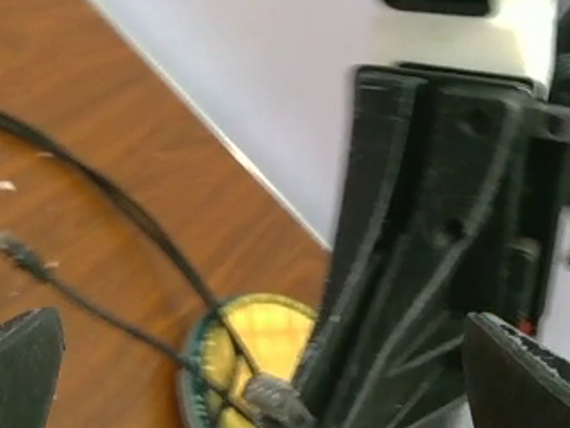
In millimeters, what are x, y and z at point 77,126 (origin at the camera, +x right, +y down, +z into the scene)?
(-194, -81, 648)

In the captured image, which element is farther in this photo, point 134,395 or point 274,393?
point 134,395

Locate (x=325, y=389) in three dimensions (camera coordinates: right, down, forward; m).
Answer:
(0.012, 0.050, 0.195)

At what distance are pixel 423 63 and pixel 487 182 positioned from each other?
52 mm

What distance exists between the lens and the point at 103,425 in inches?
19.23

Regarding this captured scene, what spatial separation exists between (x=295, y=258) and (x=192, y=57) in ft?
0.913

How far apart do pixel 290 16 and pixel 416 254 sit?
0.605 meters

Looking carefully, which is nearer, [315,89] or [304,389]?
[304,389]

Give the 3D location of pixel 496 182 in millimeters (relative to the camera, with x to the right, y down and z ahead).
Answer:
(61, -9, 198)

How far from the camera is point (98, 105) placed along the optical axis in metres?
0.684

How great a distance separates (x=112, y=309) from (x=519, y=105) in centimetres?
42.3

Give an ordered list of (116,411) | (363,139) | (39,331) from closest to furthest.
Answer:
(39,331) < (363,139) < (116,411)

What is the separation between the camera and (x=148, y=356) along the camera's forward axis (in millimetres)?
546

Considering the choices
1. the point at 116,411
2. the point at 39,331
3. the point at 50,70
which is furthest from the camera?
the point at 50,70

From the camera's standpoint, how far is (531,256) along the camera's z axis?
0.220 meters

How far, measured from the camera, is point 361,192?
217 millimetres

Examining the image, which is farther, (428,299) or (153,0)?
(153,0)

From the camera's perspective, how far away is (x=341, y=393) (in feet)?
0.628

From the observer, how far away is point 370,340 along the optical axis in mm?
196

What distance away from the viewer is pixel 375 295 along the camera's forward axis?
202mm

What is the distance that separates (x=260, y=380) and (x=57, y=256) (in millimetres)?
416

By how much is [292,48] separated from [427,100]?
22.88 inches

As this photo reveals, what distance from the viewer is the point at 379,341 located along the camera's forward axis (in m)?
0.195
